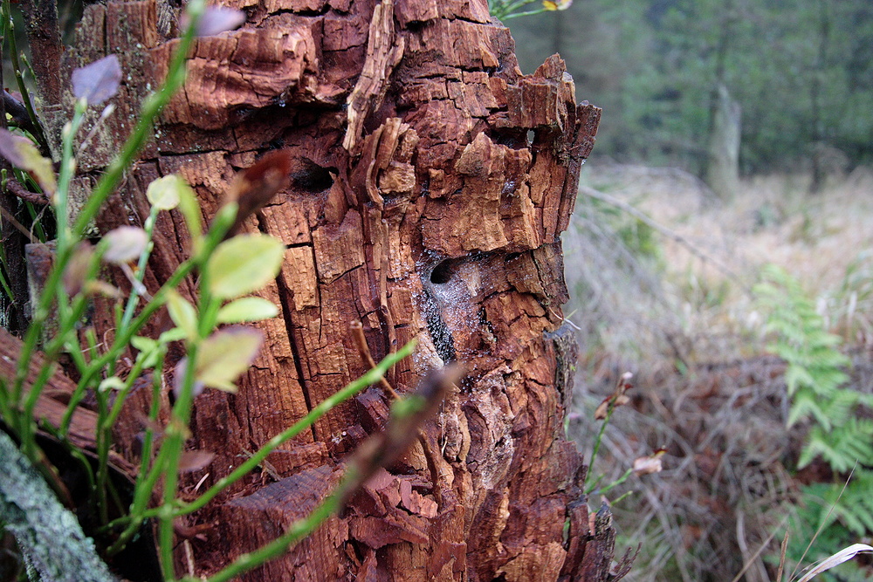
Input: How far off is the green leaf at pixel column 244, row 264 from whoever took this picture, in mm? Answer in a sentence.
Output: The distance between the lens and the green leaf at pixel column 244, row 264 is 167 millimetres.
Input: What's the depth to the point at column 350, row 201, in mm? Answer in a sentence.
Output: The depth of the point at column 350, row 201 is 341 millimetres.
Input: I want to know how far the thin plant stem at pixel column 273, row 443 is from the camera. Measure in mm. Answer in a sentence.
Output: The camera is separated from the thin plant stem at pixel column 273, row 443 by 187 millimetres.
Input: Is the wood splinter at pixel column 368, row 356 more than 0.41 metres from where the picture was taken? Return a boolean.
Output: false
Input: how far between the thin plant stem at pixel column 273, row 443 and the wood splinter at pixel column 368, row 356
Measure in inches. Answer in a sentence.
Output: The vector from the thin plant stem at pixel column 273, row 443 to the wood splinter at pixel column 368, row 356 has a length of 3.1 inches.
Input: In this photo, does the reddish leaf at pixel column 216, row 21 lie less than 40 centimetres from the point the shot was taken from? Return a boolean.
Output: true
